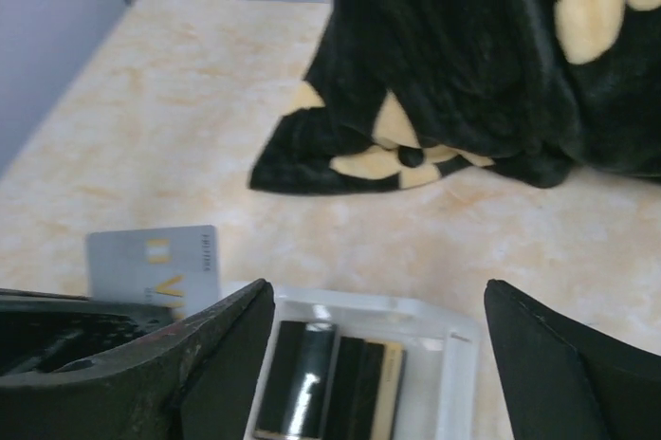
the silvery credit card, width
3 cm
